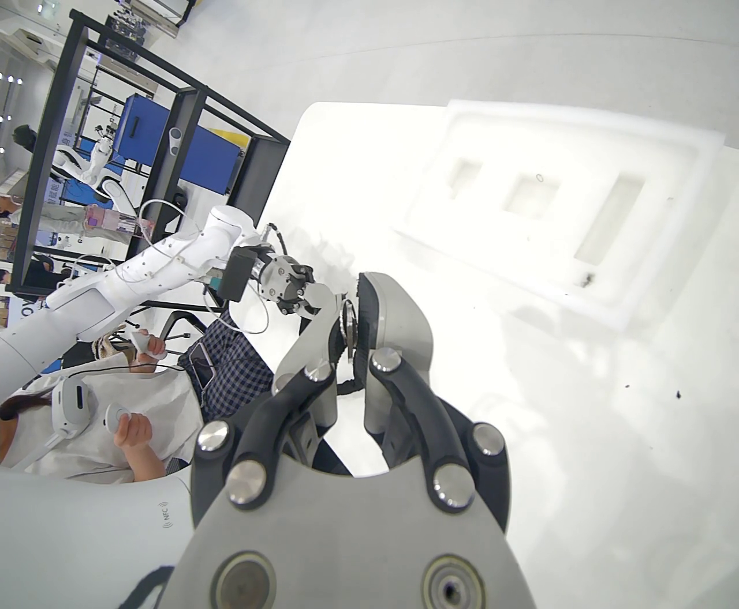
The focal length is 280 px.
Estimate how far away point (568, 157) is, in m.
0.294
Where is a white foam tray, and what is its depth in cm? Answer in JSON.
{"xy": [568, 203], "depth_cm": 29.2}
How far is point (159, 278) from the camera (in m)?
0.450
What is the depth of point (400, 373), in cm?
8.0
